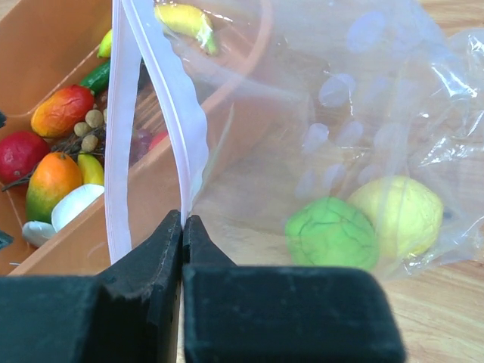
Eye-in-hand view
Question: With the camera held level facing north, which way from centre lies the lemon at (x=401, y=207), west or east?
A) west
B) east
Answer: B) east

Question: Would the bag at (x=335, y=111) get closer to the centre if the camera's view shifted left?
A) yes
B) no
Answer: B) no

